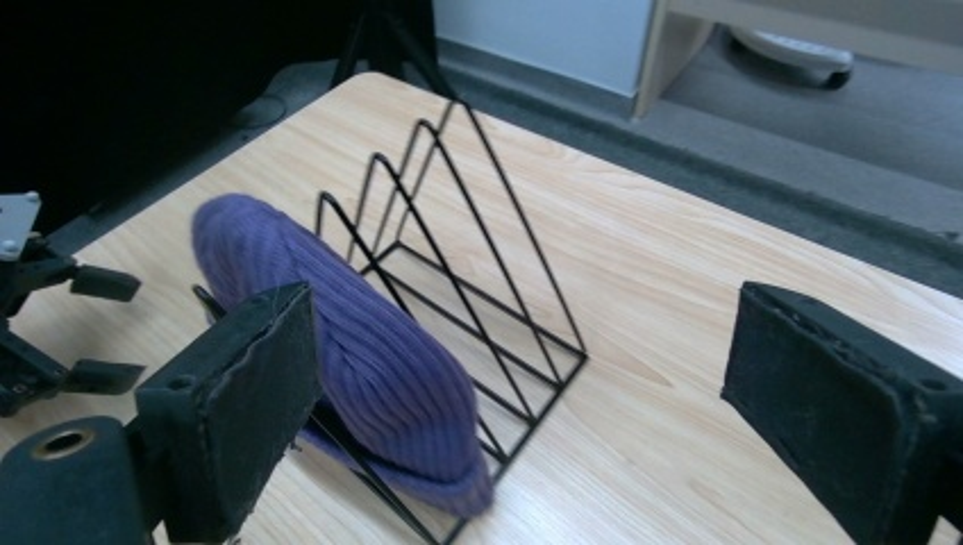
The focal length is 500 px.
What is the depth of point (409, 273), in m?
0.409
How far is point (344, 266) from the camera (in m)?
0.200
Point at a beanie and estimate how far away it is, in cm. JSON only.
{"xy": [396, 382], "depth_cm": 20.3}
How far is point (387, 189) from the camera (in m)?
0.475
